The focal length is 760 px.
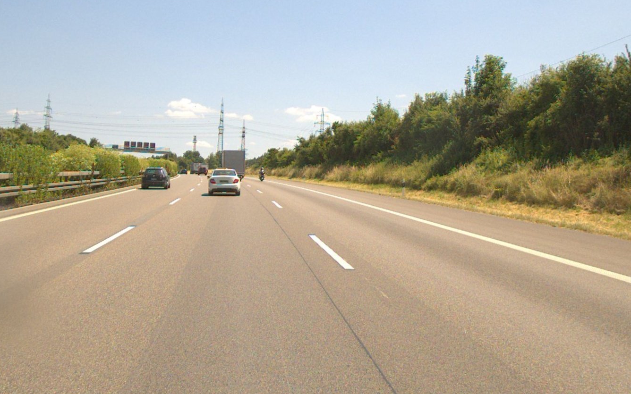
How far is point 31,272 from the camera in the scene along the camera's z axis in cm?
1083

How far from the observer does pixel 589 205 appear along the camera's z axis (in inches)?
1109

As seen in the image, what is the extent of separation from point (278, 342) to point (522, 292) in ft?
14.0

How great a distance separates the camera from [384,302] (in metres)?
8.85

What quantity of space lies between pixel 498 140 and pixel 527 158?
27.6ft

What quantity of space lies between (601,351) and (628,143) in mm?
28194

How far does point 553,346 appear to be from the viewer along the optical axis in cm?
696

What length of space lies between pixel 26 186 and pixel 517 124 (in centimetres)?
3072

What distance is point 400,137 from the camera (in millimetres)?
71742

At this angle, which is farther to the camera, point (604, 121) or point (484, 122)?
point (484, 122)

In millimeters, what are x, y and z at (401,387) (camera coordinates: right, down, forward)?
(605, 1285, 5496)

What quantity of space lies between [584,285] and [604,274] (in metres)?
1.50

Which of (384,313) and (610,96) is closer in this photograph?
(384,313)

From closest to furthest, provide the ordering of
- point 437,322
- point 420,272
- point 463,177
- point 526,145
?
point 437,322 → point 420,272 → point 526,145 → point 463,177

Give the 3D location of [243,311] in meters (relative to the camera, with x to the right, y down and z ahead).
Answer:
(-0.77, 1.16, 8.14)

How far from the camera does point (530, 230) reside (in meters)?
20.2

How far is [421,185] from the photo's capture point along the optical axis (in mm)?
51943

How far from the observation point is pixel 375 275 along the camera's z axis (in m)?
11.2

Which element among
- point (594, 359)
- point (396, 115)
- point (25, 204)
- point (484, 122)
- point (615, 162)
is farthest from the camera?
point (396, 115)

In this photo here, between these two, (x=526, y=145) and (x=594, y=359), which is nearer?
(x=594, y=359)

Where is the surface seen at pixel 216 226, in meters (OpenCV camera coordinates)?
(-2.61, 0.74, 19.92)

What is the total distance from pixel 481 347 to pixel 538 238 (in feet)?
37.9

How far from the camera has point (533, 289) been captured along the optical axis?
10086 mm
